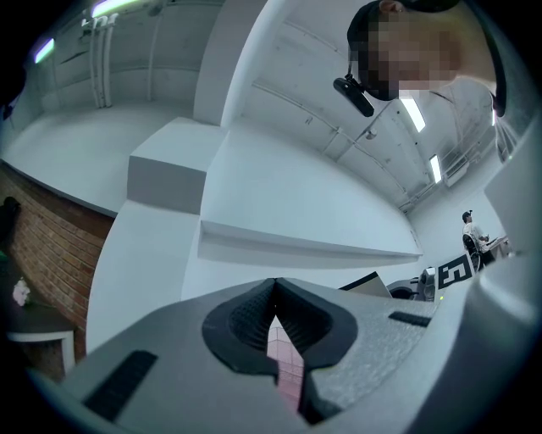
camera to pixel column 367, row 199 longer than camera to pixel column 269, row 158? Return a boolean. true
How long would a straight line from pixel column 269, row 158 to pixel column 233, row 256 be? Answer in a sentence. As the crow flies, pixel column 269, row 158 to pixel column 233, row 256 is 0.89 m.
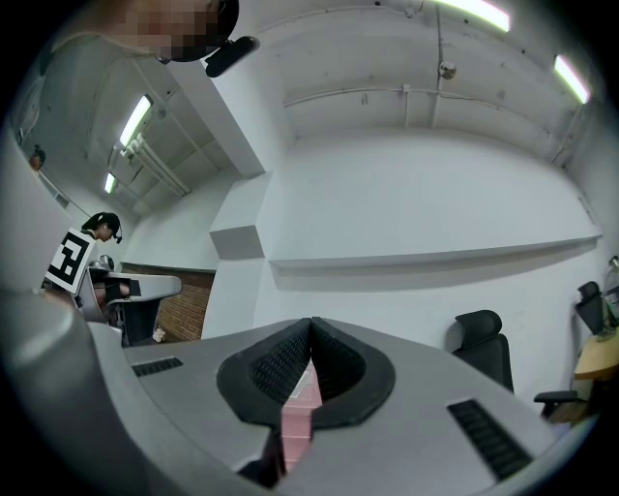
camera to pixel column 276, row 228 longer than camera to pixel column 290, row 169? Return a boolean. false
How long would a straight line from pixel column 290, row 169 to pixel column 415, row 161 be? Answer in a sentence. As the crow flies, pixel column 290, row 169 to pixel column 415, row 161 is 1.11 m.
